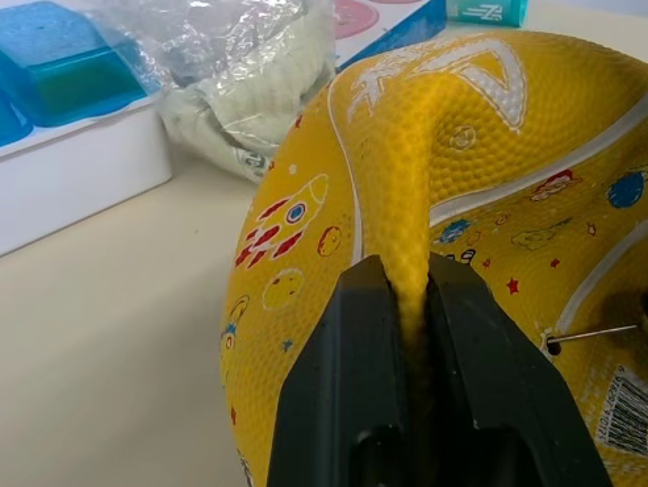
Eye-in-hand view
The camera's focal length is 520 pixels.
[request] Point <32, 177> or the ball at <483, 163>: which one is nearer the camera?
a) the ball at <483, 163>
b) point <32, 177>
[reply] a
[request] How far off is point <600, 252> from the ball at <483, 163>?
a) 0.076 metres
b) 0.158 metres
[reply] a
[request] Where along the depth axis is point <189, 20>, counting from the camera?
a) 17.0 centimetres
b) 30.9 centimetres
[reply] b
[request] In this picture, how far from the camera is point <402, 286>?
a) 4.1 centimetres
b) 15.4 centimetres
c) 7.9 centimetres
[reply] c
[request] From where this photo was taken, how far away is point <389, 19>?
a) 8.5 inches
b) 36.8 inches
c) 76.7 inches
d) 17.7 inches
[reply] d
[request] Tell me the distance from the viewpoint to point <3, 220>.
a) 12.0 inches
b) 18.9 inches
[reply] a
